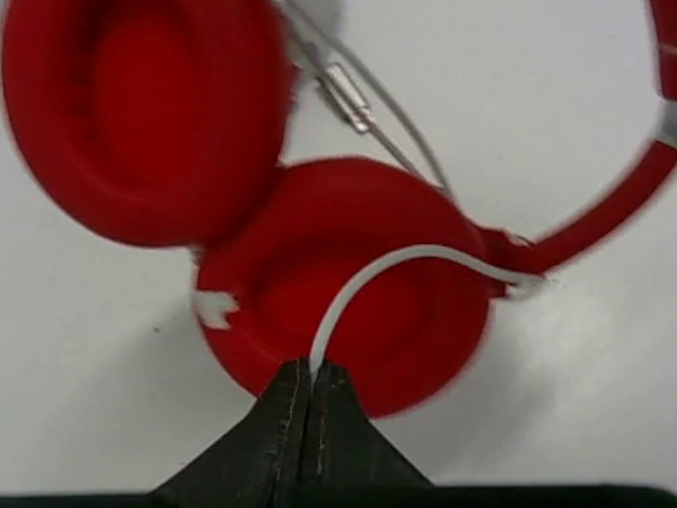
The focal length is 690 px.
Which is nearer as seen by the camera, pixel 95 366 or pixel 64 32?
pixel 64 32

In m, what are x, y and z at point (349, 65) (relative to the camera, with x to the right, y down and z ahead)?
(0.007, -0.119, 0.445)

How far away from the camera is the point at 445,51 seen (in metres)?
0.443

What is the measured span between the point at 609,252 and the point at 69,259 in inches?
12.13

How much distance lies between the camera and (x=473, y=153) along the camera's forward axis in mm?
410

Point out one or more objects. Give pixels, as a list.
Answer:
- thin white cable (377, 269)

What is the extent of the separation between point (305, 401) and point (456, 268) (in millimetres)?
98

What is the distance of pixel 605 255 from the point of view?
375 millimetres

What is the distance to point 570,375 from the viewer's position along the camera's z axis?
35.0 centimetres

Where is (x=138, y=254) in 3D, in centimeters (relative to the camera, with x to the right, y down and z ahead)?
(-11.7, 0.0, 40.3)

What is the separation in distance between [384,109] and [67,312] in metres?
0.222

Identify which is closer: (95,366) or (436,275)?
(436,275)

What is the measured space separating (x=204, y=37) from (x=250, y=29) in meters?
0.012

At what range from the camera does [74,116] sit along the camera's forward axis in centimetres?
20.2

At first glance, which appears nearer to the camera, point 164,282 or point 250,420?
point 250,420

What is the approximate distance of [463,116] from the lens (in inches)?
16.58

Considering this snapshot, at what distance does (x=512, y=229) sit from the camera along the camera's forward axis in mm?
387

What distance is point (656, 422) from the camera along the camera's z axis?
336mm
